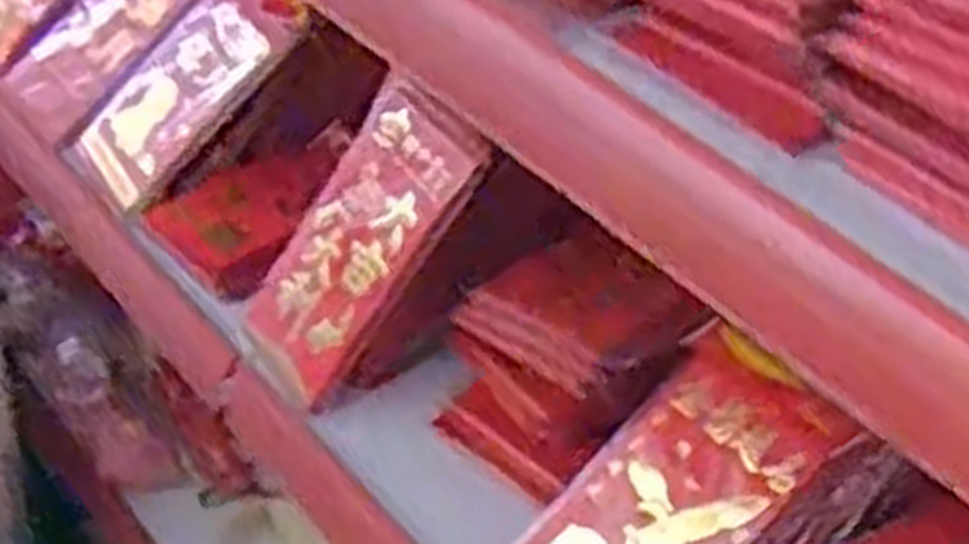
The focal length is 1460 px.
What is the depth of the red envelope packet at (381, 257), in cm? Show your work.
Endpoints: (446, 109), (277, 380)
True size ≈ 16.7 cm
Size in pixels = sqrt((446 - 277)^2 + (380 - 109)^2) = 319 px
Distance = focal length * true size / size in pixels = 1460 * 16.7 / 319 = 76.4 cm
